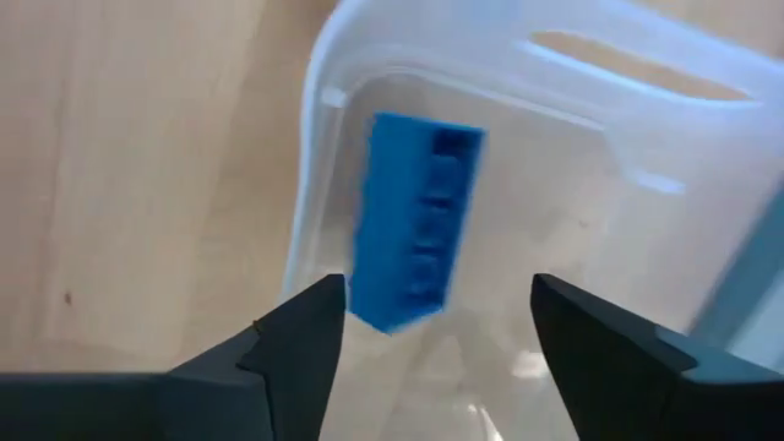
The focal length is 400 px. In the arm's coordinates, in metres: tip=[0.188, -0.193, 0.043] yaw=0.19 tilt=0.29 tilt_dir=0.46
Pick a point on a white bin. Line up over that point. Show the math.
White bin: at (630, 175)
Going straight down, the gripper lands at: (384, 237)
Offset right in the picture ≈ 0.110 m
Offset up in the picture ≈ 0.022 m
Picture right, in the arm's axes = (cos(yaw), sin(yaw)) = (cos(0.19), sin(0.19)) = (0.982, 0.189)
Picture up, in the arm's axes = (-sin(yaw), cos(yaw)) = (-0.189, 0.982)
Move = offset right * picture right + offset up * picture up = 0.110 * (0.982, 0.189) + 0.022 * (-0.189, 0.982) = (0.104, 0.042) m
Target = tip + move = (0.188, -0.193) + (0.104, 0.042) = (0.292, -0.151) m
Length of the move = sqrt(0.104^2 + 0.042^2) = 0.112 m
Lined up before moving (within 0.02 m)? 0.112 >= 0.02, so no
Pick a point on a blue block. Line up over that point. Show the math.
Blue block: at (423, 151)
Going straight down, the gripper lands at: (384, 237)
Offset right in the picture ≈ 0.005 m
Offset up in the picture ≈ 0.037 m
Picture right, in the arm's axes = (cos(yaw), sin(yaw)) = (cos(0.19), sin(0.19)) = (0.982, 0.189)
Picture up, in the arm's axes = (-sin(yaw), cos(yaw)) = (-0.189, 0.982)
Move = offset right * picture right + offset up * picture up = 0.005 * (0.982, 0.189) + 0.037 * (-0.189, 0.982) = (-0.002, 0.037) m
Target = tip + move = (0.188, -0.193) + (-0.002, 0.037) = (0.186, -0.156) m
Length of the move = sqrt((-0.002)^2 + 0.037^2) = 0.037 m
Lined up before moving (within 0.02 m)? 0.037 >= 0.02, so no
